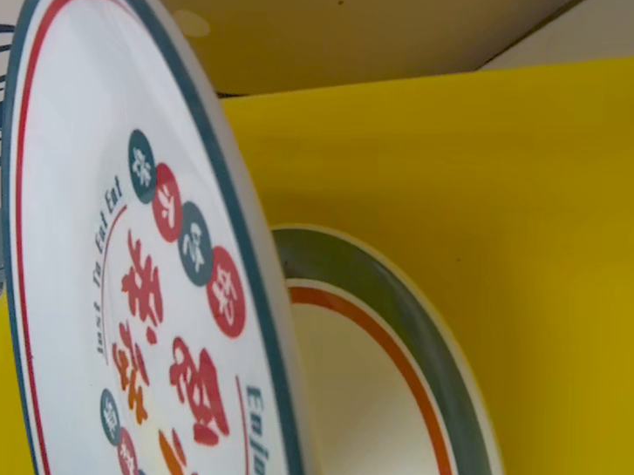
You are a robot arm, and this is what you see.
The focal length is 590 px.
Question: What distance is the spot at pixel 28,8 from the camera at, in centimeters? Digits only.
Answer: 15.4

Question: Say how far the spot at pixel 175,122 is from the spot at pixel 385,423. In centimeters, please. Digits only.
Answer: 10.9

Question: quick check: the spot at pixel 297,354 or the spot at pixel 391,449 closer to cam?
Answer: spot at pixel 297,354

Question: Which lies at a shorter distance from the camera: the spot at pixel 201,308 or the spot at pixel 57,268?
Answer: spot at pixel 201,308

